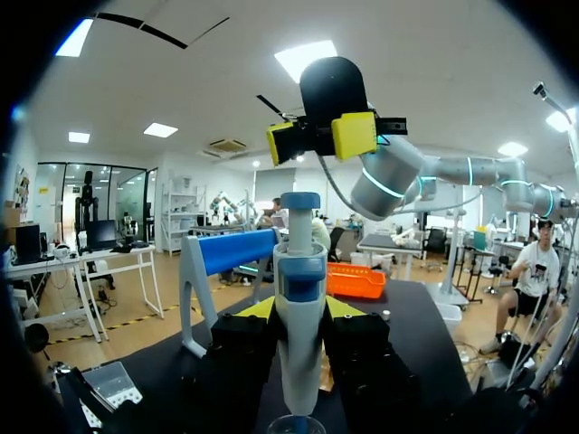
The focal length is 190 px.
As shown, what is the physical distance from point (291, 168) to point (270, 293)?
18.124ft

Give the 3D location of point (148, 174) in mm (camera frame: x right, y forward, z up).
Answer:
(-4441, 4245, 1524)

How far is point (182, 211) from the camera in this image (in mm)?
4203

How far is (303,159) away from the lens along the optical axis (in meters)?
5.178

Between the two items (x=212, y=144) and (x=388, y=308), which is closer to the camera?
(x=388, y=308)

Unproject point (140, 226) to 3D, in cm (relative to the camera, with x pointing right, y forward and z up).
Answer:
(-465.6, 423.2, -0.1)

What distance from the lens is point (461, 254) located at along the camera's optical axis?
308.6 centimetres

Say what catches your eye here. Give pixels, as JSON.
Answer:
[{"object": "white-and-blue pipette", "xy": [298, 308]}]

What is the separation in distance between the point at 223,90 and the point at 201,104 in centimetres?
49.9

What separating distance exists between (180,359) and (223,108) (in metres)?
3.065

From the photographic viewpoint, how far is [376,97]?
1.975m

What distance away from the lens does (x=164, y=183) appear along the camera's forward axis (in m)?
3.778

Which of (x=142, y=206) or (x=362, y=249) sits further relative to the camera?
(x=142, y=206)

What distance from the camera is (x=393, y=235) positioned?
2505mm

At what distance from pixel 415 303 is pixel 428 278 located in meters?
3.079

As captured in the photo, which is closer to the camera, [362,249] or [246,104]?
[362,249]

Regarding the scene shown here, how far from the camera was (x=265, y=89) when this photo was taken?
1.980 m

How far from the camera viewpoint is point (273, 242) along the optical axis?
516mm
